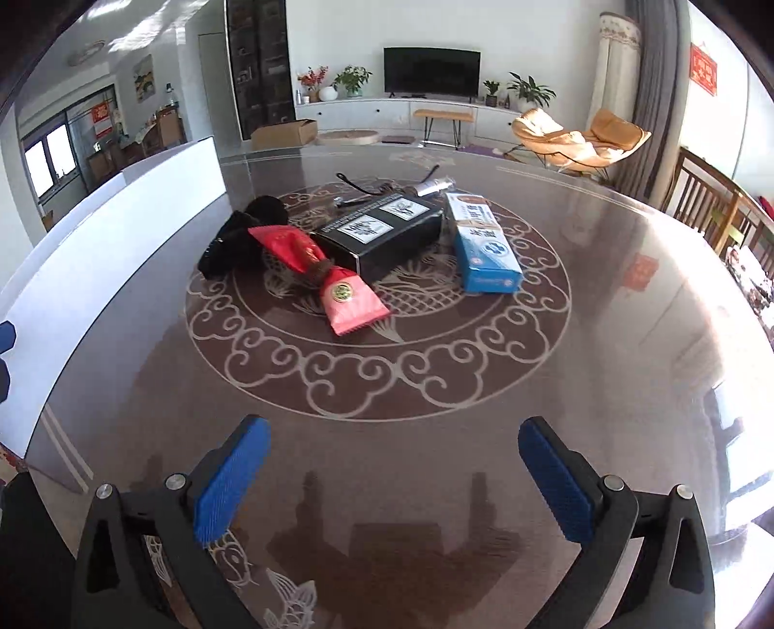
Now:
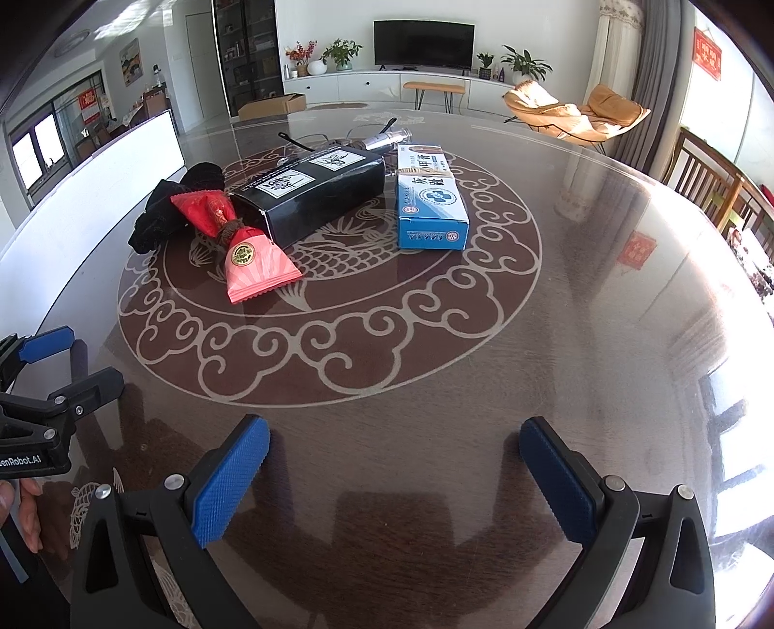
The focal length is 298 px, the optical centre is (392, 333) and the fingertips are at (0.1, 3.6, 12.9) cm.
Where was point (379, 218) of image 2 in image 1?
[442, 264]
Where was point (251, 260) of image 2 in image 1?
[351, 298]
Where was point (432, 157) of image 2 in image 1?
[479, 208]
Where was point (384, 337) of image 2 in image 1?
[467, 364]
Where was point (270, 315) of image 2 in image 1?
[368, 346]
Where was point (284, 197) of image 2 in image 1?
[371, 242]
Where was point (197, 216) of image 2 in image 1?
[281, 250]
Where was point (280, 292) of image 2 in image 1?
[373, 326]
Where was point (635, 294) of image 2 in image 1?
[639, 316]
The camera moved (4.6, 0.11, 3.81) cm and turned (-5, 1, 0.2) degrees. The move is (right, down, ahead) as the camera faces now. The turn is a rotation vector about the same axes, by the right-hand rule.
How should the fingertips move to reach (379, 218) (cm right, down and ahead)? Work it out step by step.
Same point in image 1: (442, 264)
Lens distortion: small
Without the rotation = (442, 264) rotated by (5, -1, -0.2) degrees = (438, 236)
Parallax in x = 438 - 379 = 59 px
Pixels from centre = 438 - 392 = 46 px
Depth = (focal length * move right - pixels from centre * move ahead) / parallax = (298 * 4.6 - 46 * 3.81) / 59 = (1370.8 - 175.26) / 59 = 1195.54 / 59 = 20.3 cm
Right of the camera ~ -0.9 cm
Down from the camera ~ -8.2 cm
From the fingertips = (right, down, depth) - fingertips = (-0.9, -8.2, 20.3) - (0.1, 3.6, 12.9) = (-1.0, -11.8, 7.4) cm
Would the fingertips close on that exact spot? no
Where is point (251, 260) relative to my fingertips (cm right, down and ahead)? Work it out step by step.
Same point in image 1: (351, 298)
Lens distortion: too large to triangulate
Depth ~ 14.4 cm
Right of the camera ~ -7.5 cm
Down from the camera ~ -3.9 cm
From the fingertips = (right, down, depth) - fingertips = (-7.5, -3.9, 14.4) - (0.1, 3.6, 12.9) = (-7.6, -7.5, 1.5) cm
Would the fingertips close on that exact spot? no
